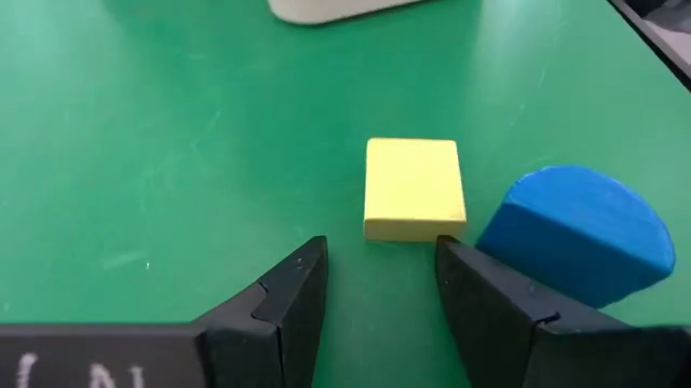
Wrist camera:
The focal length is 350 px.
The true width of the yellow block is 2.8 cm.
